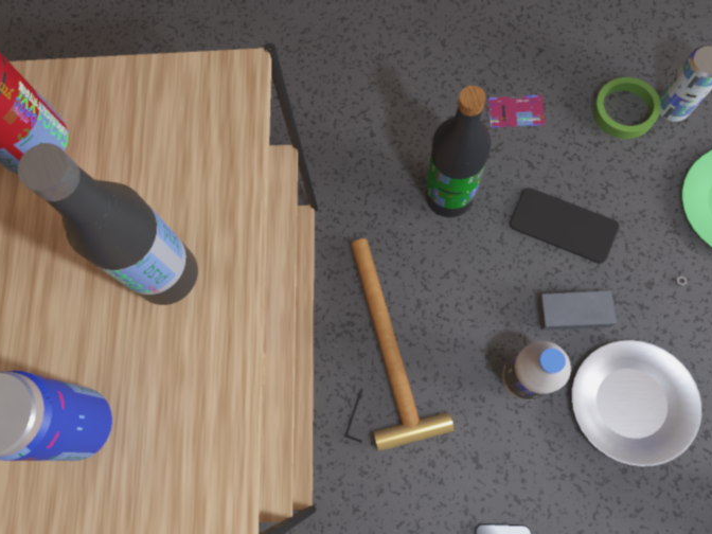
Prompt: How much farther off is the spot at column 678, row 87 than the bottle at column 111, row 227 (millimeters)?
Response: 584

Prompt: Do you think the spot at column 630, row 371 or the spot at column 179, row 139 is closer to the camera?
Response: spot at column 179, row 139

Prompt: How far is the spot at column 544, row 135 from me, looking through this camera (millimeters)?
Response: 1107

Prompt: Taking depth into account, what's the distance between the spot at column 379, row 221 and the bottle at column 111, row 227 (millimeters)?
Response: 665

Prompt: Guess how far the spot at column 379, row 221 is from the lens. Give it in millimeters.
Response: 1078

Prompt: What's the depth of the spot at column 665, row 179 in this frame (millimeters)?
Response: 1077

Prompt: the spot at column 506, row 256 further than 400 mm from cam
(Y/N)
Response: Y

